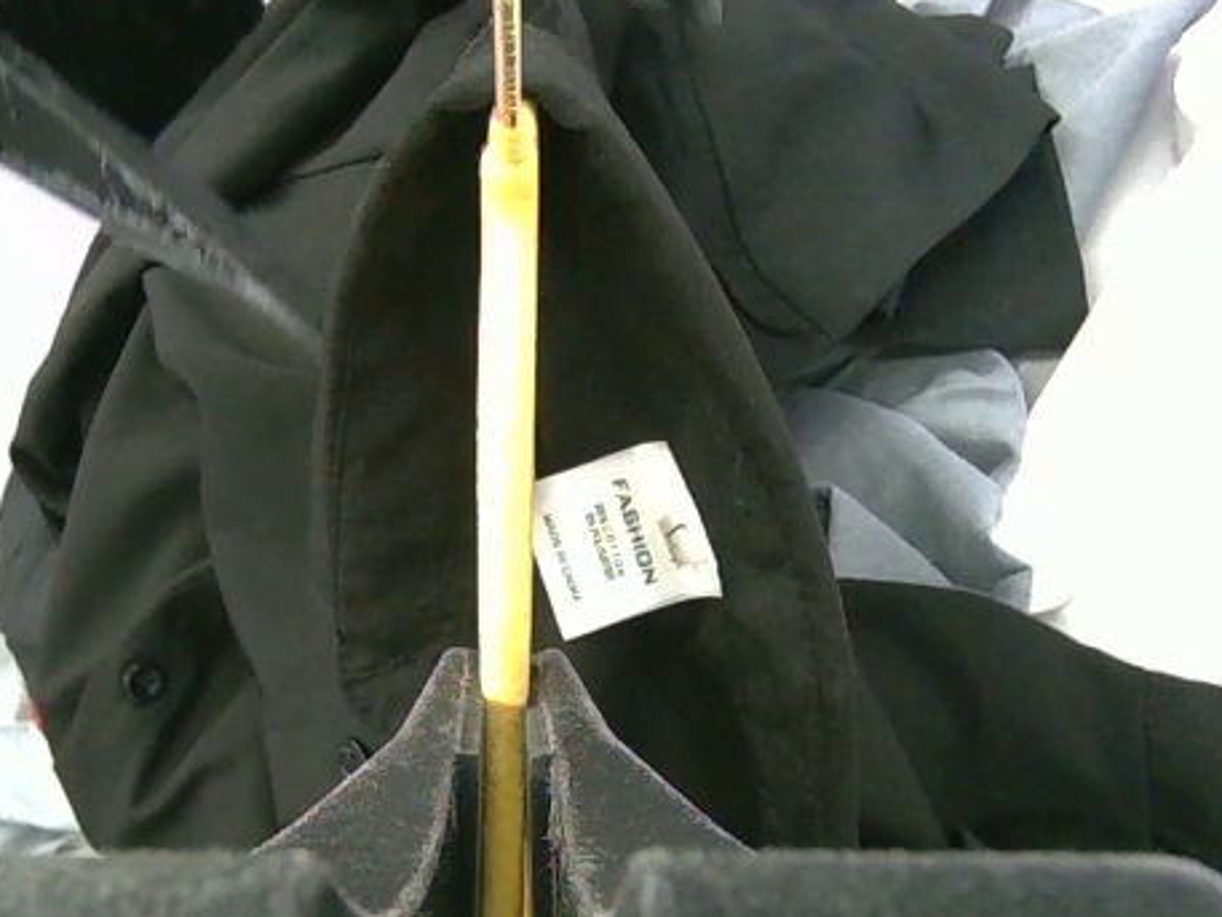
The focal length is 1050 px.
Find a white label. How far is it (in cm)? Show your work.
Position in the image: (619, 533)
Opposite edges: (596, 461), (643, 614)
Span in pixels = √((643 − 596)² + (614 − 461)²) = 160 px
Real span ≈ 2.9 cm
Depth = focal length × real span / span in pixels = 1050 × 2.9 / 160 = 19.0 cm
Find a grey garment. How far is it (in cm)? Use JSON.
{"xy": [1100, 60], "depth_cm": 32.7}
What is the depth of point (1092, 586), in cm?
27.0
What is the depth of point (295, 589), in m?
0.287
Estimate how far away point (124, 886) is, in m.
0.034
